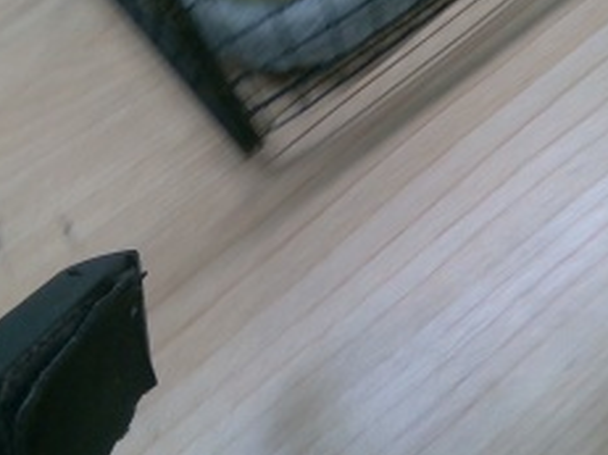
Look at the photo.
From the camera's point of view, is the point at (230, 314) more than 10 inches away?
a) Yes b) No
b
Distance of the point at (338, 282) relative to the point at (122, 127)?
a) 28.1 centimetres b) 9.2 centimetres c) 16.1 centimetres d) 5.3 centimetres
b
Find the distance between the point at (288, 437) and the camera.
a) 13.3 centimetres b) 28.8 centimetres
a
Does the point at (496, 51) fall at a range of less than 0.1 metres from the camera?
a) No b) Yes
a
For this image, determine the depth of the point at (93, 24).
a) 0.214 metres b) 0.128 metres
a
